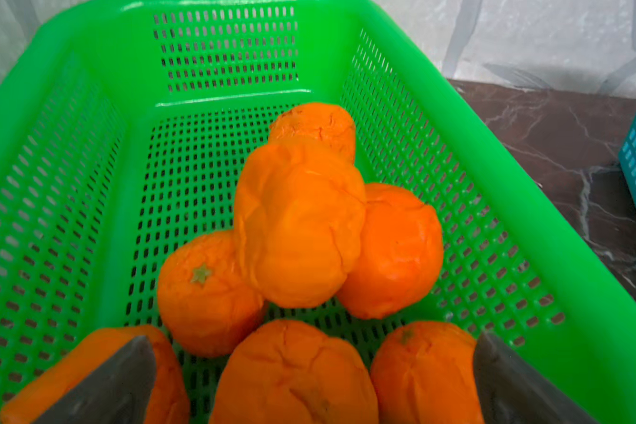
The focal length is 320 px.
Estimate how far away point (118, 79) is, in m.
0.28
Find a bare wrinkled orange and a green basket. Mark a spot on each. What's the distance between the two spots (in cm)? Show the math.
Bare wrinkled orange: at (296, 402), depth ≈ 11.4 cm
Green basket: at (89, 172), depth ≈ 22.2 cm
Difference across the image ≈ 16.7 cm
Depth difference = 22.2 - 11.4 = 10.8 cm
Total distance = sqrt(difference across the image^2 + depth difference^2) = sqrt(16.7^2 + 10.8^2) = 19.9 cm
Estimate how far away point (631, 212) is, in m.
0.27
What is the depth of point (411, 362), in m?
0.13
